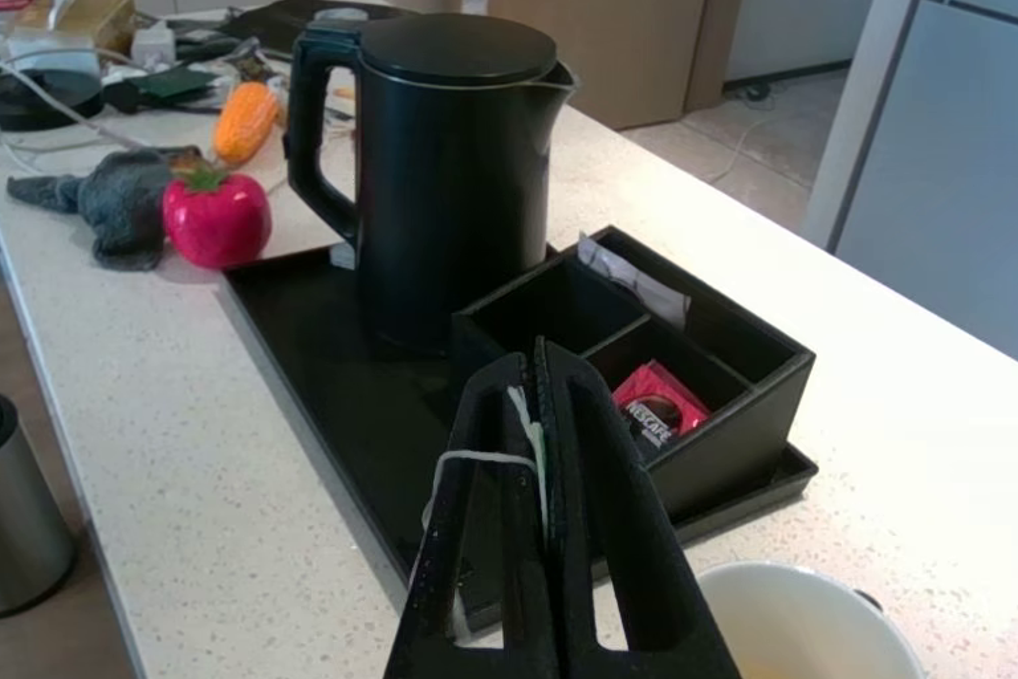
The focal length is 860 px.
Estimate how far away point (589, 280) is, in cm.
51.9
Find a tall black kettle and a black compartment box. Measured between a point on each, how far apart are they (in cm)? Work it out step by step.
Tall black kettle: pixel (463, 81), depth ≈ 47.9 cm
Black compartment box: pixel (740, 364), depth ≈ 46.4 cm
Gap across the image ≈ 21.9 cm
Depth gap = 47.9 - 46.4 = 1.5 cm
Distance = √(gap across the image² + depth gap²) = √(21.9² + 1.5²) = 22.0 cm
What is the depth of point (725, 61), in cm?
312.4
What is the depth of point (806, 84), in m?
3.441
